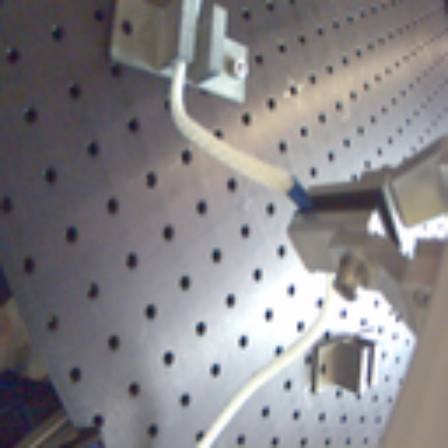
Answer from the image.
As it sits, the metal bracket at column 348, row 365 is 2.9 centimetres tall.
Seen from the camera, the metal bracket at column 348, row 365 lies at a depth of 28.7 centimetres.
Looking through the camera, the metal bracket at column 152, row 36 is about 19.0 centimetres away.
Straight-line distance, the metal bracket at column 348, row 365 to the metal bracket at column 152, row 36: 23.9 centimetres.
